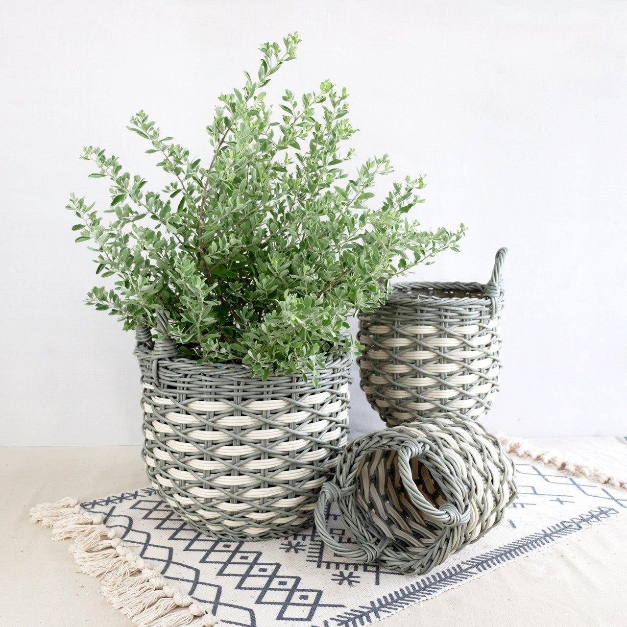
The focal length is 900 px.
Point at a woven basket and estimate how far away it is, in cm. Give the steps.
Location: (238, 439)
Edges: (142, 403), (332, 473)
Span in pixels = √((332 - 142)² + (473 - 403)²) = 202 px
Actual span ≈ 32.5 cm
Distance from the camera = focal length · actual span / span in pixels = 900 · 32.5 / 202 = 144.8 cm
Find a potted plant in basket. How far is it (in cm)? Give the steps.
Location: (248, 297)
Edges: (226, 533), (286, 37)
Span in pixels = √((286 - 226)² + (533 - 37)²) = 500 px
Actual span ≈ 80.0 cm
Distance from the camera = focal length · actual span / span in pixels = 900 · 80.0 / 500 = 144.0 cm
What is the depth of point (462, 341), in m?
1.69
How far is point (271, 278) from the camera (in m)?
1.41
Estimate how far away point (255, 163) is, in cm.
142.9
